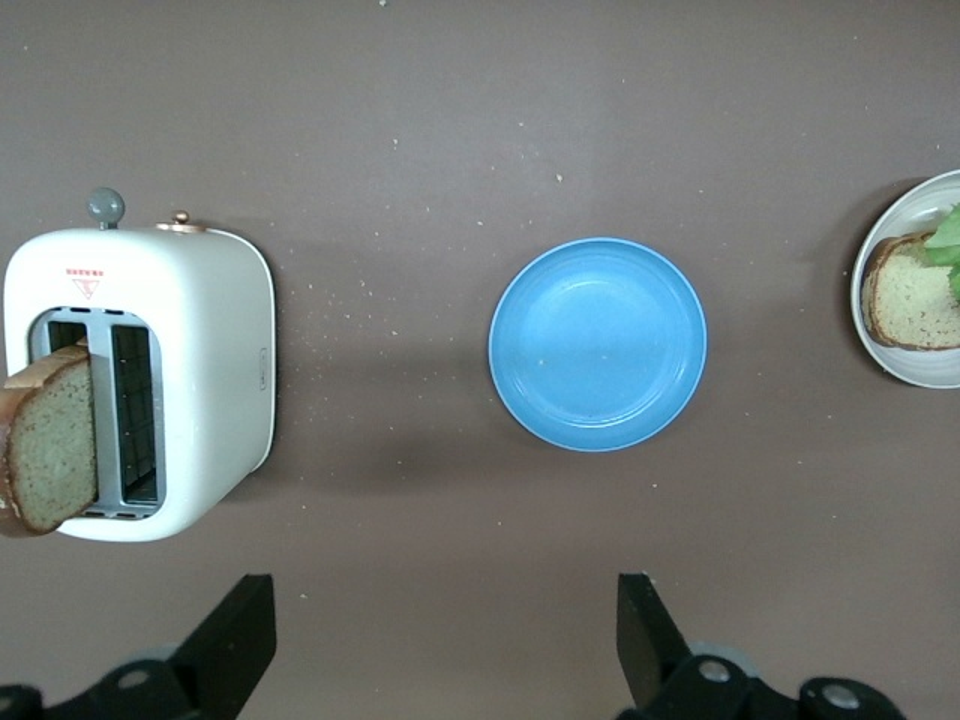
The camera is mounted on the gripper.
**Question:** With a left-right mirroring error, which side of the gripper would the tan bread slice at (48, 446) show up on in the camera image, right or left?
(a) right
(b) left
**Answer:** a

**Question:** If you had to nudge the tan bread slice at (48, 446) out of the gripper's reach, which direction, left or right, in the camera frame would you nudge it?
(a) left
(b) right
**Answer:** a

